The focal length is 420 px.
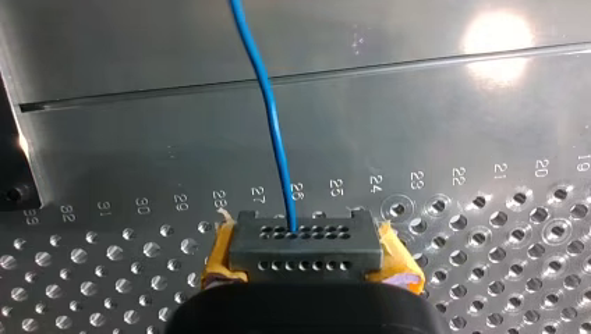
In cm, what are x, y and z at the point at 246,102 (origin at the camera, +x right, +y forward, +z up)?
(-2.5, 20.0, 3.7)

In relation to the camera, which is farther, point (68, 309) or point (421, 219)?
point (68, 309)

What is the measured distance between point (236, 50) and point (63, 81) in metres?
0.084

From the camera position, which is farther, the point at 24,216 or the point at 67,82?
the point at 24,216

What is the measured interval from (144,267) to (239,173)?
76mm

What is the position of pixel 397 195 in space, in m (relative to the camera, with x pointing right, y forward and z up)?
(0.051, 0.213, -0.008)

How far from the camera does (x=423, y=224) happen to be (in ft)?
0.713

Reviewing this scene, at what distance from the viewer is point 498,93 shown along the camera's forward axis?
0.196m

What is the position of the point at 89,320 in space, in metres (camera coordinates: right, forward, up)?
(-0.118, 0.239, -0.081)

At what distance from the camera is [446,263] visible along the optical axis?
0.223 meters

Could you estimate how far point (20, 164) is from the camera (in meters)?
0.208

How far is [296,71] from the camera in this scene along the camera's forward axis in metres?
0.195

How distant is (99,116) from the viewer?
0.204 metres

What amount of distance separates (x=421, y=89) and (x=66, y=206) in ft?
0.617

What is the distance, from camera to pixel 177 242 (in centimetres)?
22.3

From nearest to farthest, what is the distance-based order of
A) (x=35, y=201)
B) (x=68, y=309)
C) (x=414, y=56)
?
(x=414, y=56)
(x=35, y=201)
(x=68, y=309)

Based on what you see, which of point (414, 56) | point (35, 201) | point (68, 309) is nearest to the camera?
point (414, 56)

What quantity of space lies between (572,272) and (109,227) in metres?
0.245

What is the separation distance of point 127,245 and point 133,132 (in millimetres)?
62

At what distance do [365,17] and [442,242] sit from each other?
0.391ft

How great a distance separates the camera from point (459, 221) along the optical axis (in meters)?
0.216

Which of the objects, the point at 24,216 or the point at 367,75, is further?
the point at 24,216

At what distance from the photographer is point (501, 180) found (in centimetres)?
20.9
